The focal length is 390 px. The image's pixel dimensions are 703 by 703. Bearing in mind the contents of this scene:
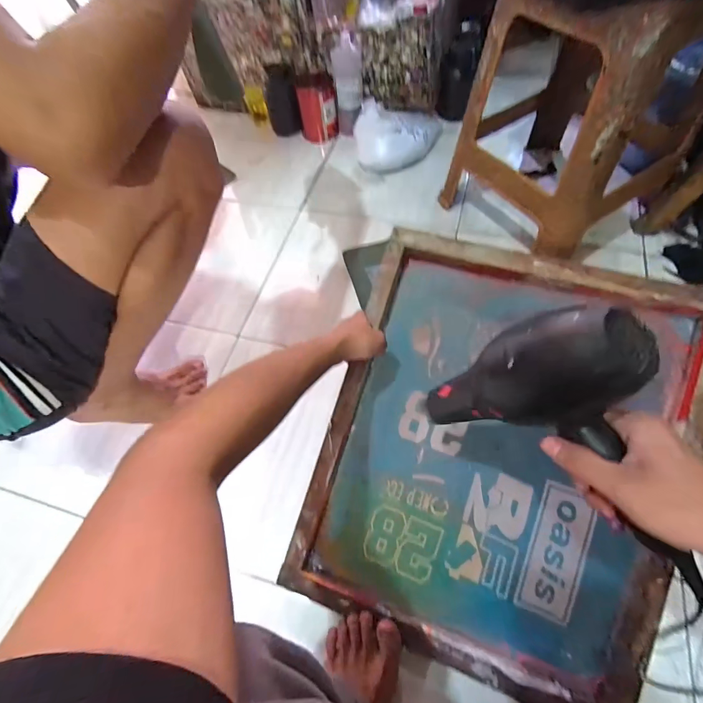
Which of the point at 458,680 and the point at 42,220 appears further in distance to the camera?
the point at 458,680

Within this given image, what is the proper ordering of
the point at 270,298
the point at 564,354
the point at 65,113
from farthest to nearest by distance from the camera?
1. the point at 270,298
2. the point at 65,113
3. the point at 564,354

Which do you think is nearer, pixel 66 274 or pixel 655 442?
pixel 655 442

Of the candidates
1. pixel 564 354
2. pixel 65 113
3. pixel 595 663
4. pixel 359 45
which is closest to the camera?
pixel 564 354

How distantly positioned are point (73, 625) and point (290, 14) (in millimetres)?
1281

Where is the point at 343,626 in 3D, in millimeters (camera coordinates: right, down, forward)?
(-12, 378, 537)

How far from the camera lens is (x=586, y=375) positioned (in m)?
0.257

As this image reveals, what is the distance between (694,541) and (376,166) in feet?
3.399

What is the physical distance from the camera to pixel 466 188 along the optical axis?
1008mm

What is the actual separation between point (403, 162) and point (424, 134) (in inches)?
4.38

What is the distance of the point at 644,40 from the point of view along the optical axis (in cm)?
51.2

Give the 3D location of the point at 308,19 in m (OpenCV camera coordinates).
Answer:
(-0.113, -0.870, 1.020)

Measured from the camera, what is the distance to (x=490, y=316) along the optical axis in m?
0.573

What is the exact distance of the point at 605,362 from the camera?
248 millimetres

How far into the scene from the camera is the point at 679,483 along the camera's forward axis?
0.257 metres

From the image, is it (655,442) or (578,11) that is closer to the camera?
(655,442)

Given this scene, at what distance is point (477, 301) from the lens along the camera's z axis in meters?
0.579

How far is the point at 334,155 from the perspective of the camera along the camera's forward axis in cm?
109.7

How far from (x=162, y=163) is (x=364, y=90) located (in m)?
0.910

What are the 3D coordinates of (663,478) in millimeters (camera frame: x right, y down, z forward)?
(209, 85, 262)

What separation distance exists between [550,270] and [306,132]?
0.922 m

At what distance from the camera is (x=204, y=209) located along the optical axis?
475 mm

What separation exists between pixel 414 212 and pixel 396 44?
0.458 metres
